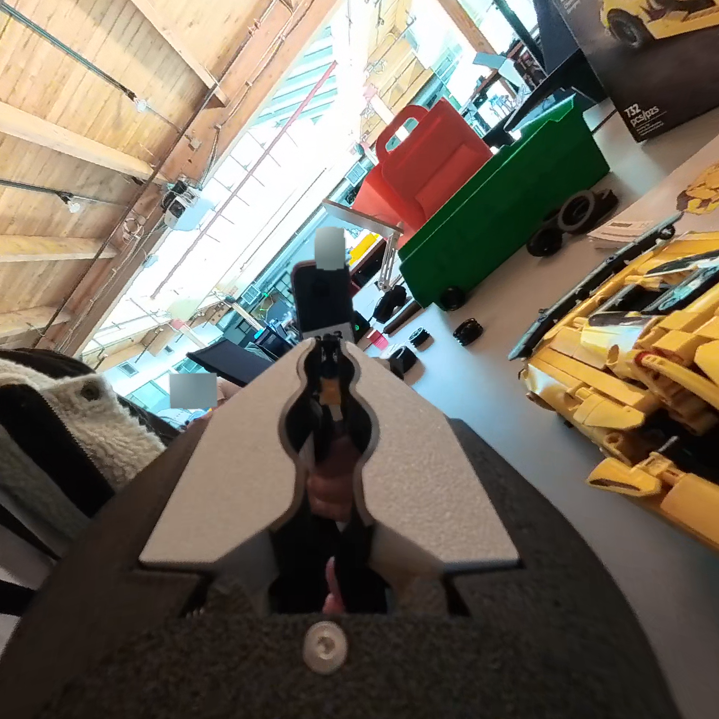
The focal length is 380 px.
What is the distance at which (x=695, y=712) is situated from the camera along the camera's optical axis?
114 millimetres

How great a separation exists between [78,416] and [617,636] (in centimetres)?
33.7

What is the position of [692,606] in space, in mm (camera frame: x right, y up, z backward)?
(113, -85, -134)

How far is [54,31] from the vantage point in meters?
2.751

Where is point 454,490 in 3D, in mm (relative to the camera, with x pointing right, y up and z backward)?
(18, -27, -76)

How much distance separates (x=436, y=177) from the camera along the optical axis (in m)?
1.071

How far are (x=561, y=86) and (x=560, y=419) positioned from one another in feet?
2.966

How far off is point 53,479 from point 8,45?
12.685 feet

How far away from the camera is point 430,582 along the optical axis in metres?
0.059

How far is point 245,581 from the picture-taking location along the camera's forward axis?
0.063m

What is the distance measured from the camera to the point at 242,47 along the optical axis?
4203 mm

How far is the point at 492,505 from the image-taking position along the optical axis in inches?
2.89

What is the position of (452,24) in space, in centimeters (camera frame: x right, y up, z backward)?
(97.5, 367.8, -459.1)

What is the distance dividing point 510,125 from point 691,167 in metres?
0.633

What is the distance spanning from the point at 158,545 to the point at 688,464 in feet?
0.528

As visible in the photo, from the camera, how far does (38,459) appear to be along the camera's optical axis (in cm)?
23.9

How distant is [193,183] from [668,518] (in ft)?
18.676

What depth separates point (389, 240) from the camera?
1159 mm
